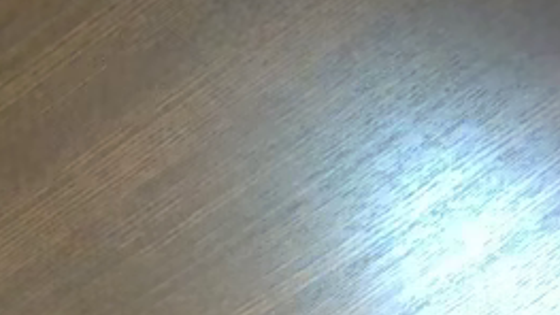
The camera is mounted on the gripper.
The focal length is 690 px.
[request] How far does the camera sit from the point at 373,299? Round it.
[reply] 15 in.
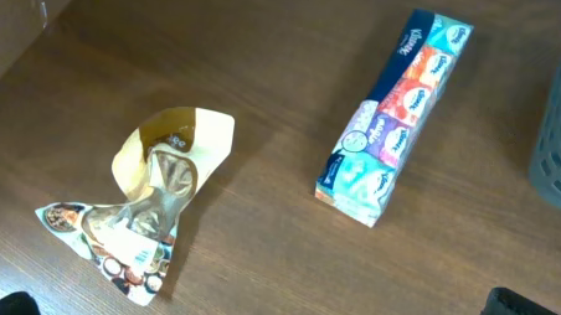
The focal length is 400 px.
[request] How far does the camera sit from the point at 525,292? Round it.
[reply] 16 in.
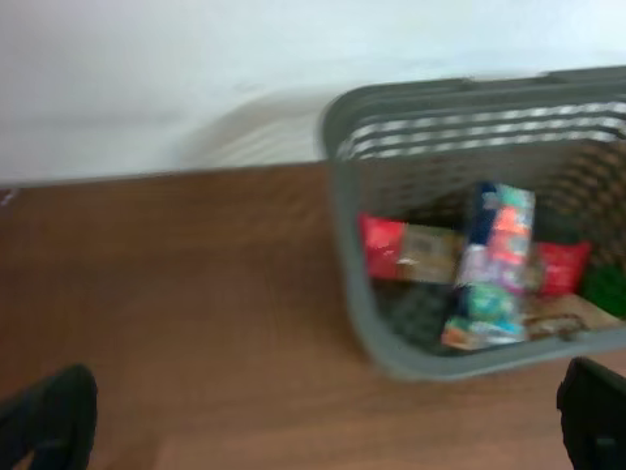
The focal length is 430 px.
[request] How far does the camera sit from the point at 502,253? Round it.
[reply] 19 in.
